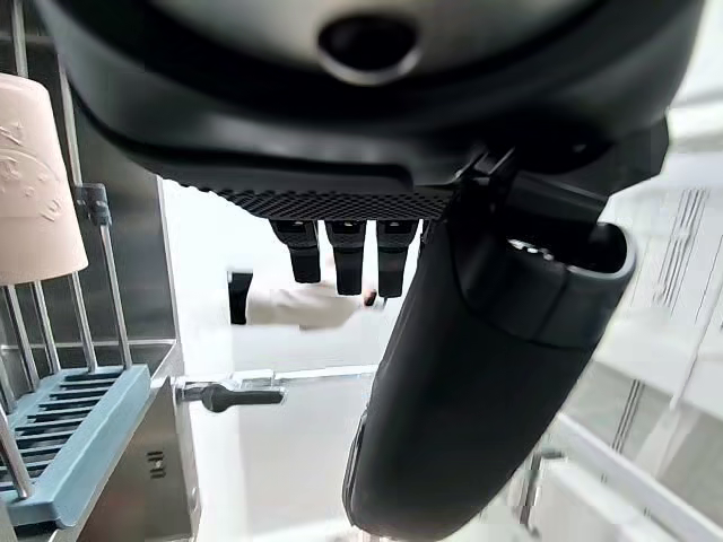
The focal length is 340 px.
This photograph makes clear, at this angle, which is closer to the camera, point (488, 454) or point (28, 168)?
point (488, 454)

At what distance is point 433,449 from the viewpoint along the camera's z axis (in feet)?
0.251

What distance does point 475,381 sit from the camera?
2.61 inches

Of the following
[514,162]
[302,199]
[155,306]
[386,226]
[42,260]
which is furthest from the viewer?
[155,306]

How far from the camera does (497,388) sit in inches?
2.61

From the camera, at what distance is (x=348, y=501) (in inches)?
4.40

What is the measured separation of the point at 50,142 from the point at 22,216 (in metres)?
0.045

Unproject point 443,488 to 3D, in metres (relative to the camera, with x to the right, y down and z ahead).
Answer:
(0.015, 0.048, 0.081)

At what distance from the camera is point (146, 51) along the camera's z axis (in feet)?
0.141

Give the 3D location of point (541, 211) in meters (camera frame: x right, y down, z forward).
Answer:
(0.029, -0.013, 0.061)

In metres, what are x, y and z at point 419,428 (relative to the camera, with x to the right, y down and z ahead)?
(0.009, 0.031, 0.075)

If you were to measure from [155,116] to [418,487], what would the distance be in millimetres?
90

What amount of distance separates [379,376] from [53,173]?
23.4cm

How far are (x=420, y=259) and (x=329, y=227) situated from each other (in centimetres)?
8.5

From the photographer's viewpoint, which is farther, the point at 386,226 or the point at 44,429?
the point at 44,429

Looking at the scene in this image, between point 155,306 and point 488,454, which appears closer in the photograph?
point 488,454

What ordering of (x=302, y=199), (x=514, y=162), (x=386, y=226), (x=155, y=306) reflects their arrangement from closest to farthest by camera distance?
(x=514, y=162), (x=302, y=199), (x=386, y=226), (x=155, y=306)

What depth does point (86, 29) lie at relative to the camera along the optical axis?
0.041m

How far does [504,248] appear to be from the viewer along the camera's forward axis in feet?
0.187

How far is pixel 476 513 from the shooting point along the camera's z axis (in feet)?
0.301

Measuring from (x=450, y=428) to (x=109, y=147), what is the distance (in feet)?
1.588

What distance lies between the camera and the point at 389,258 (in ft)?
0.547
